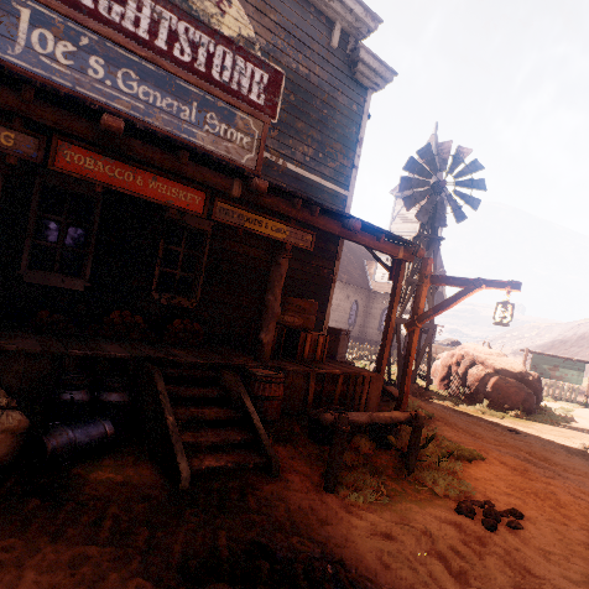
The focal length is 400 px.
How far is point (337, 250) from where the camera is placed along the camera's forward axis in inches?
390

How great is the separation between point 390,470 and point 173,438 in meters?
3.14

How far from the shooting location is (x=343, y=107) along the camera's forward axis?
9675mm

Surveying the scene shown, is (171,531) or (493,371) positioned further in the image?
(493,371)

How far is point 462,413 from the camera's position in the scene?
37.2ft

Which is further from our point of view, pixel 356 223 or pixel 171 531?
pixel 356 223

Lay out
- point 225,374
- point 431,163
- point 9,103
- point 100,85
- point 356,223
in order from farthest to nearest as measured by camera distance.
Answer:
point 431,163 > point 356,223 > point 225,374 > point 100,85 > point 9,103

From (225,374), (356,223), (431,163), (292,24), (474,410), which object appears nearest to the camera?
(225,374)

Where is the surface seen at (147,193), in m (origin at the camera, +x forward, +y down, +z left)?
(5.05, -1.26, 1.87)

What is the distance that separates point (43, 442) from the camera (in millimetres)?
3566

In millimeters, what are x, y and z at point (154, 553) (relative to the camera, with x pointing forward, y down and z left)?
(2781, 1942, 1052)

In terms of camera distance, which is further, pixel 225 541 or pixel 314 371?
pixel 314 371

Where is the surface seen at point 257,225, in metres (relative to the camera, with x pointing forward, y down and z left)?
(6.11, -1.02, 0.57)

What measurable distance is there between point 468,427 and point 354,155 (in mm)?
7217

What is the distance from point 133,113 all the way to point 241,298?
13.8ft

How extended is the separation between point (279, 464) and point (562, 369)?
70.2 ft

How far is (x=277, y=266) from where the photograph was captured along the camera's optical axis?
6592 mm

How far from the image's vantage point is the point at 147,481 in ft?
12.5

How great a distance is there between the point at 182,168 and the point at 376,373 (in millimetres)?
5611

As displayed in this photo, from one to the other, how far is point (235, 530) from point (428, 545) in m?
1.88

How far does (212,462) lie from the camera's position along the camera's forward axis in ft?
13.7

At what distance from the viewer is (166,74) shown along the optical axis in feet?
16.7

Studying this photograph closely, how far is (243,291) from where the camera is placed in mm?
8308
